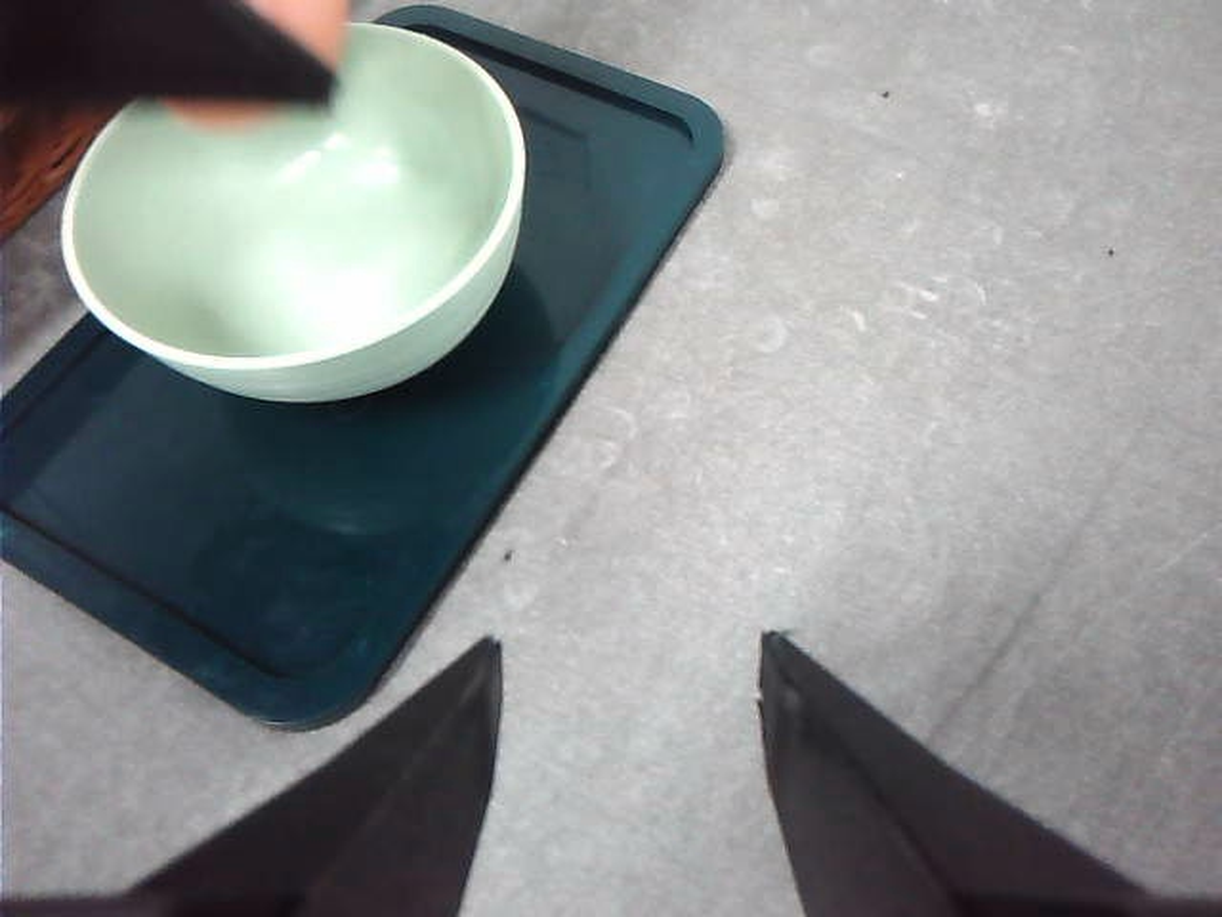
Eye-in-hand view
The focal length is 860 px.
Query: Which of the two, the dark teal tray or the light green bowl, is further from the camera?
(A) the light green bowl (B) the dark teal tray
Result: A
